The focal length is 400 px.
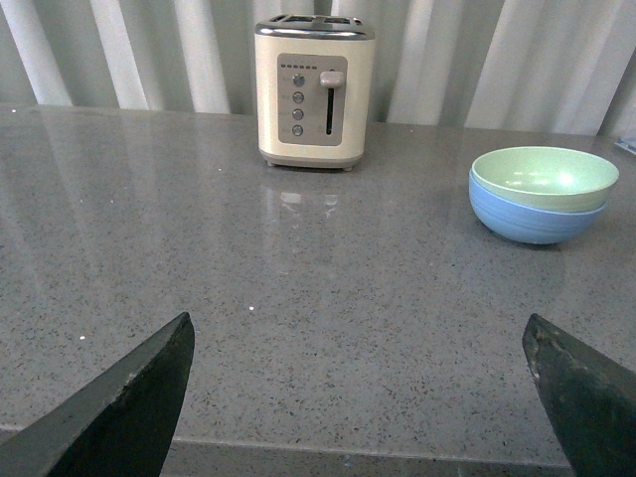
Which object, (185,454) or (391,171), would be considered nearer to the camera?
(185,454)

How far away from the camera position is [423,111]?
30.34 inches

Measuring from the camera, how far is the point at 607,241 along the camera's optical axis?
0.427 meters

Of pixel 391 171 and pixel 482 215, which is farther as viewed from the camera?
pixel 391 171

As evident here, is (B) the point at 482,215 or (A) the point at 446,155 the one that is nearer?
(B) the point at 482,215

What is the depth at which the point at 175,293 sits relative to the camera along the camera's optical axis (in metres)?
0.329

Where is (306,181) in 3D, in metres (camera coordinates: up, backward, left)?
(0.084, -0.532, 0.015)

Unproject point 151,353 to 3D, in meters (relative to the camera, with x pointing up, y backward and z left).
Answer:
(-0.022, -0.081, 0.034)

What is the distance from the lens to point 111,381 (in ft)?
0.239

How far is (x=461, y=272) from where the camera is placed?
0.370 meters

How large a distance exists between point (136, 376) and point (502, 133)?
2.723ft

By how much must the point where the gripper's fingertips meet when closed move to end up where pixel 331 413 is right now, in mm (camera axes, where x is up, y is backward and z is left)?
(-82, -140, 0)

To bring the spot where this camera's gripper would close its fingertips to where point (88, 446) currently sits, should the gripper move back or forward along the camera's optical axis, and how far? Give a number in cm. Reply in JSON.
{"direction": "back", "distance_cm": 4.1}

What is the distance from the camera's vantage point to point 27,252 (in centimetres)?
37.2

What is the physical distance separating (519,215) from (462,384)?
0.190 meters

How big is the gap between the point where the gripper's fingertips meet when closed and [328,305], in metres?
0.225

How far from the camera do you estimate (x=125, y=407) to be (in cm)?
7.0

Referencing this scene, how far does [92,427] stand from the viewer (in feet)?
0.205

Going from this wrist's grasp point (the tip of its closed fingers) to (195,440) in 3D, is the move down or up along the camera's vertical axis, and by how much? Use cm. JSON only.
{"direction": "down", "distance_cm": 9.1}

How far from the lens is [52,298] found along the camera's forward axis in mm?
319

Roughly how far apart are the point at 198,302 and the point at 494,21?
0.705 metres

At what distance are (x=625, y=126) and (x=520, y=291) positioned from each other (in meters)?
0.673

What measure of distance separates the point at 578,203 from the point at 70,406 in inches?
15.95

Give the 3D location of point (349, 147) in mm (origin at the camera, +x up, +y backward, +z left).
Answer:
(128, -526, -42)

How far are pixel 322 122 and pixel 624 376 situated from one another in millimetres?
466

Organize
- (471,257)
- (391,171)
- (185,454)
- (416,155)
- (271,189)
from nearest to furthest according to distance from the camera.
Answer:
(185,454) → (471,257) → (271,189) → (391,171) → (416,155)

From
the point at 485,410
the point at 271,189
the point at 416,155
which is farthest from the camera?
the point at 416,155
